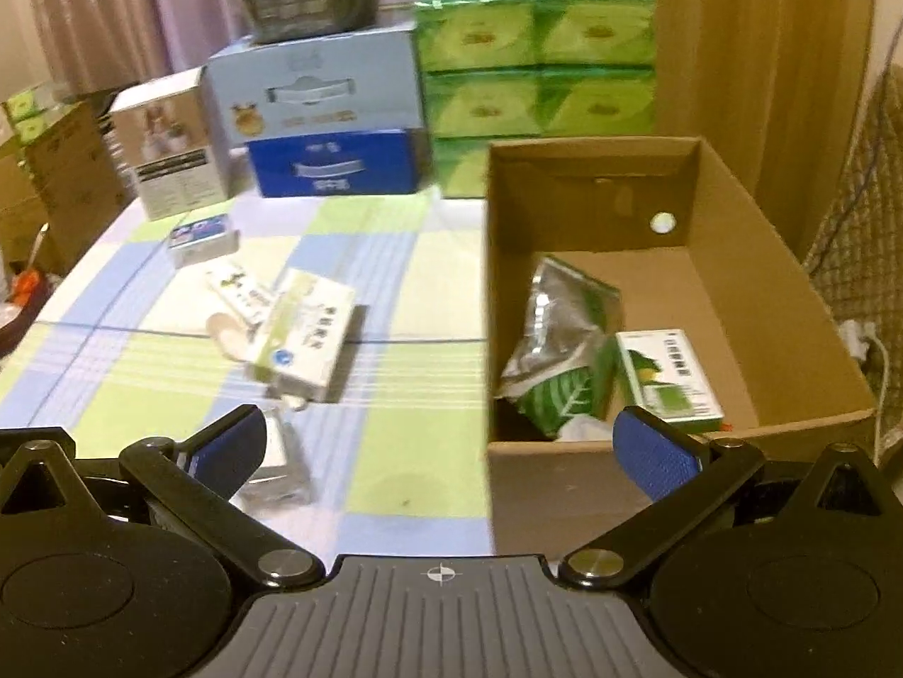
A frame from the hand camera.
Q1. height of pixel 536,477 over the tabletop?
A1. ~0.115 m

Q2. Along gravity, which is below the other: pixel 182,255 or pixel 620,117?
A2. pixel 182,255

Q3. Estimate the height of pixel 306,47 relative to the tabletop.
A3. ~0.211 m

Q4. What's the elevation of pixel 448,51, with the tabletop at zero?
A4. ~0.192 m

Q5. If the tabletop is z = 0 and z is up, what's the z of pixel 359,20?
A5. ~0.229 m

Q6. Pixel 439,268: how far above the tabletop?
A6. ~0.000 m

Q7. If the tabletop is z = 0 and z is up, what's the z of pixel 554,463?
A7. ~0.127 m

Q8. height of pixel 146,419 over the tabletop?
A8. ~0.000 m

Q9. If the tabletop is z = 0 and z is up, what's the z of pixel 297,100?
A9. ~0.144 m

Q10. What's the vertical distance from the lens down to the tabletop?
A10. ~0.340 m

